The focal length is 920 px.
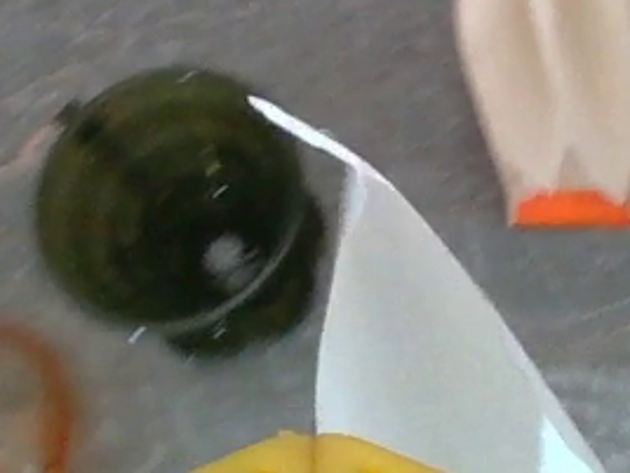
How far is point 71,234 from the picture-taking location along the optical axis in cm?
35.5

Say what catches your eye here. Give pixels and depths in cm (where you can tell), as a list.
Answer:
- coffee filter (417, 356)
- dark dripper (175, 208): 39.6 cm
- filter pack (544, 5): 31.9 cm

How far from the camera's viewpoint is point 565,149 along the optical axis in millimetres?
348

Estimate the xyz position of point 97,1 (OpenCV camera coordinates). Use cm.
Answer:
(-11.6, -12.5, 47.9)

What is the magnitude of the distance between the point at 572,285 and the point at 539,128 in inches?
3.11

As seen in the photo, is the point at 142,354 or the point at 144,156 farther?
the point at 142,354

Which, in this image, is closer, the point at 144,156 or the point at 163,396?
the point at 144,156

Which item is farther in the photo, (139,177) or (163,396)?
(163,396)

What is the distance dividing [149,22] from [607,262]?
25.4 cm

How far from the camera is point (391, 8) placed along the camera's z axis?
0.444 m

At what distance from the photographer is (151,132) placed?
370mm

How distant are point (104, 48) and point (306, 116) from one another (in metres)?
0.117

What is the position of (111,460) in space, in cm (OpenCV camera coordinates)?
(-8.6, 9.4, 40.3)

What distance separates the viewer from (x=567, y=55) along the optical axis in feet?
1.060

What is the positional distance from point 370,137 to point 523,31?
0.115m

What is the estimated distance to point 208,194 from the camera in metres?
0.399

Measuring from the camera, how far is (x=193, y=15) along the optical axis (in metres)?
0.464

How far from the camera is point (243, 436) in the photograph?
39.5 cm
